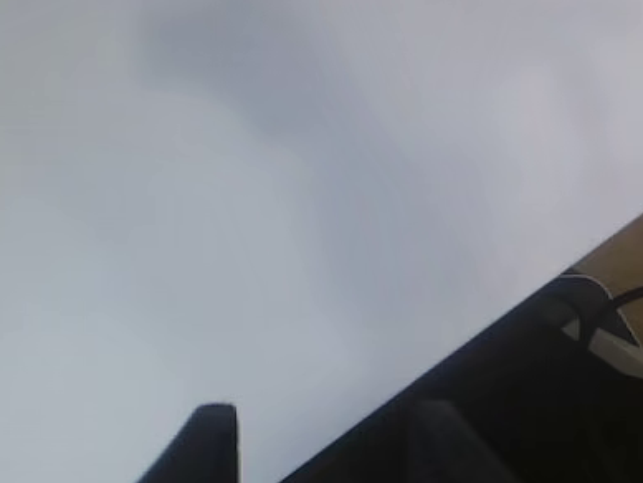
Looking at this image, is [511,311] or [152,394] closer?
[152,394]

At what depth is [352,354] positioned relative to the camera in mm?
318

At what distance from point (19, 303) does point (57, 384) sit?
0.03 meters

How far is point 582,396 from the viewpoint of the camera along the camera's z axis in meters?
0.70

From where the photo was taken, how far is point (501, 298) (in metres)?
0.33

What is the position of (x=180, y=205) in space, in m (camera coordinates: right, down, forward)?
(-0.054, -0.014, 0.312)

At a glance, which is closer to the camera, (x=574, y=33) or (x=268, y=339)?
(x=268, y=339)

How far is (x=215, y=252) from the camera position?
1.026ft

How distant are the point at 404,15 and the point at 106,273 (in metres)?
0.16

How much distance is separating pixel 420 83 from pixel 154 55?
0.11 metres

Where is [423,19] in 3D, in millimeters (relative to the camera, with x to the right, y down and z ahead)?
(42, -91, 334)

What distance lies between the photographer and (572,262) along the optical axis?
13.27 inches

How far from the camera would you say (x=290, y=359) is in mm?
314

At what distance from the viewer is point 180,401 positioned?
30.6cm

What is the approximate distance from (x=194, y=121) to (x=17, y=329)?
0.10 m

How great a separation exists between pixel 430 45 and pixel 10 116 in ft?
0.55

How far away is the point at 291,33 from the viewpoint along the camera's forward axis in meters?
0.32

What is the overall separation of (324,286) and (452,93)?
0.10 meters

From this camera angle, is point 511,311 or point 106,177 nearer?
point 106,177

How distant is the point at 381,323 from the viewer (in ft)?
1.05

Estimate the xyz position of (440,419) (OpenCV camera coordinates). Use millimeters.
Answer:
(16, 24, 111)
